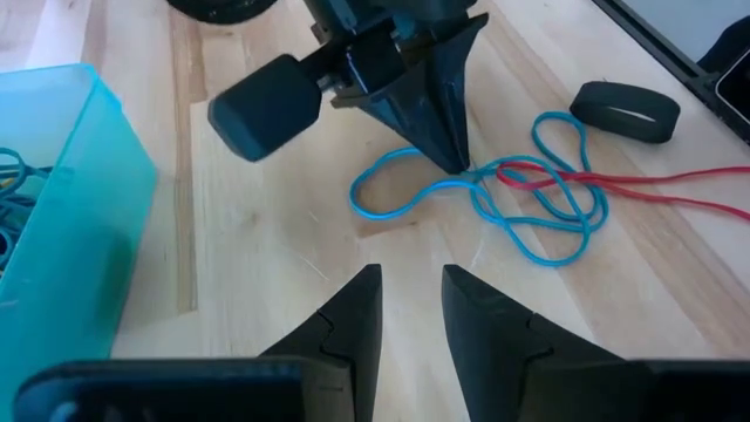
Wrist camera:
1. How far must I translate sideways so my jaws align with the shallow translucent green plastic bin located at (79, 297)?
Approximately 0.141 m to the left.
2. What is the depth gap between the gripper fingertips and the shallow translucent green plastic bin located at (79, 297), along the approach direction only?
Roughly 0.045 m ahead of the tips.
